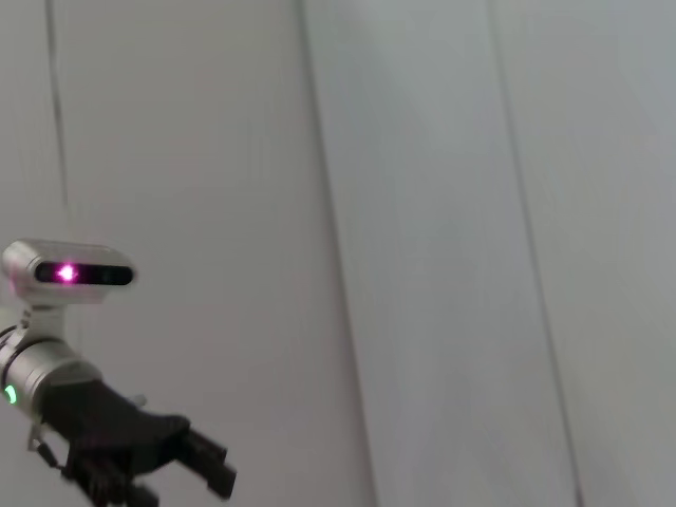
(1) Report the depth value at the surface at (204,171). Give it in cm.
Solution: The depth is 90.6cm.
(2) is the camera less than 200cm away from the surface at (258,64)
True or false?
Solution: True.
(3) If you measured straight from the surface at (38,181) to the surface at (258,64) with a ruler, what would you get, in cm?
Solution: roughly 34.1cm
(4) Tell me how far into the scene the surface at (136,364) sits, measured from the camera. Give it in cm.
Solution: Around 84.9cm.
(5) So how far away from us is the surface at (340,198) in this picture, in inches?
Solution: Close to 36.0in.
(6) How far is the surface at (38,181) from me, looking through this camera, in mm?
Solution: 823mm, roughly.
